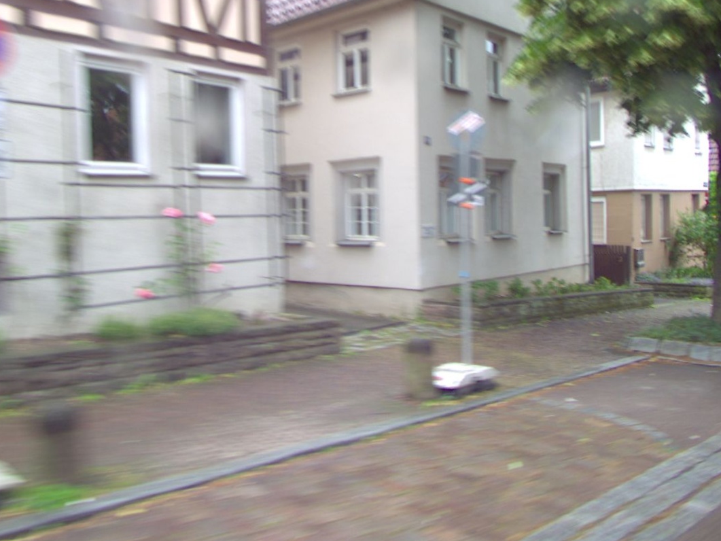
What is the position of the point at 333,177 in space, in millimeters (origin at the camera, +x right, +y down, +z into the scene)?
(-512, -1685, 12558)

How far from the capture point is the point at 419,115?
11.2 meters

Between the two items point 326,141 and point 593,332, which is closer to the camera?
point 593,332

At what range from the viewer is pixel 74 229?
6.54 metres

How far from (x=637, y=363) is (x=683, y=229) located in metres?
15.0

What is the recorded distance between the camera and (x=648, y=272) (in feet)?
64.2

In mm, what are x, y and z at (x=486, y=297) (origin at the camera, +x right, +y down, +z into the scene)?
(2240, 457, 12589)

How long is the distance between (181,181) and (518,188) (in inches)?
321

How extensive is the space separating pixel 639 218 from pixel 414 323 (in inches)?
425

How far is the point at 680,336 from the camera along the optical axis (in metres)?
9.50

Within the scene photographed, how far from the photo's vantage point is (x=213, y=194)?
318 inches

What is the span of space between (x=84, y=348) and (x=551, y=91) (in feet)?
23.0

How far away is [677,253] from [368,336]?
15196 millimetres

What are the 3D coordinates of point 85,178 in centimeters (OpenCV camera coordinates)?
(-284, -92, 668)

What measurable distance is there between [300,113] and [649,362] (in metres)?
7.40

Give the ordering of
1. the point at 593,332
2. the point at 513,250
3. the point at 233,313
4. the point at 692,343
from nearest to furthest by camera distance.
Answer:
the point at 233,313 → the point at 692,343 → the point at 593,332 → the point at 513,250

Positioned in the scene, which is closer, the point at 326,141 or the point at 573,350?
the point at 573,350

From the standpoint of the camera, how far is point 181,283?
7.65m

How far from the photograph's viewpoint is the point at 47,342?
20.3 ft

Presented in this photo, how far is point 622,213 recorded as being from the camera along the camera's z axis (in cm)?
1946

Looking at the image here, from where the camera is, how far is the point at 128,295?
23.4ft

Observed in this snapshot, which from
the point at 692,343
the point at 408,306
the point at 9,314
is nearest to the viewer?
the point at 9,314

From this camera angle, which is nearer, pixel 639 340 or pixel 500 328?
pixel 639 340
